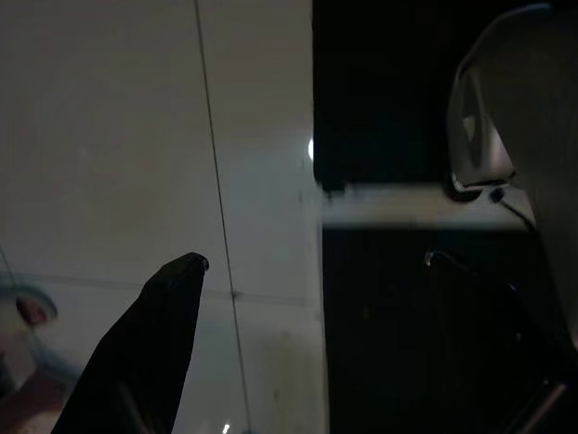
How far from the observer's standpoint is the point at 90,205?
78.9 cm

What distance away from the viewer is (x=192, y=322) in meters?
0.097

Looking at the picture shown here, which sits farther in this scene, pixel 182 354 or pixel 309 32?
pixel 309 32

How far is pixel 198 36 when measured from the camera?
23.31 inches

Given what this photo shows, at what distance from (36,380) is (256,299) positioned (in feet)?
2.071

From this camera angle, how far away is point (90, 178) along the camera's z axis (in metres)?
0.786

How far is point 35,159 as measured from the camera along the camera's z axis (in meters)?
0.801

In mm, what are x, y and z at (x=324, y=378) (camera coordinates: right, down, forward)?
(74, 334, 781)

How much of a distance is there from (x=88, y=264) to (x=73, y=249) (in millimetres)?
44

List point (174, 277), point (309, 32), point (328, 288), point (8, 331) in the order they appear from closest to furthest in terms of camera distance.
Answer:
point (174, 277)
point (309, 32)
point (328, 288)
point (8, 331)

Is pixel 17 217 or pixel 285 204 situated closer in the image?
pixel 285 204

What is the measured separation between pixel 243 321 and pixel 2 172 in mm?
605

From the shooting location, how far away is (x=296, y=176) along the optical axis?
2.038 ft

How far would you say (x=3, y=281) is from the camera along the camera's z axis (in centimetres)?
87.0

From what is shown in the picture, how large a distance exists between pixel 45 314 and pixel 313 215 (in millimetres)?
688

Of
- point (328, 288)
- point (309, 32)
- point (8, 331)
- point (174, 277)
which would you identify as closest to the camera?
point (174, 277)

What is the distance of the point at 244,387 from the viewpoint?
2.766 ft

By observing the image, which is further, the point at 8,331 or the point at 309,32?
the point at 8,331

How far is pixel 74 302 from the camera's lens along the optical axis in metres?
0.848

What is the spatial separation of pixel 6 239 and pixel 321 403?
2.539ft

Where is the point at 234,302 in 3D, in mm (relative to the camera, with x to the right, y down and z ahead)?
(-109, 171, 760)

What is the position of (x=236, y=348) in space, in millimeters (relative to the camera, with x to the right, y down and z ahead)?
(-111, 278, 804)

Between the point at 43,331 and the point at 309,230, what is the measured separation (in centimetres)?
71.7
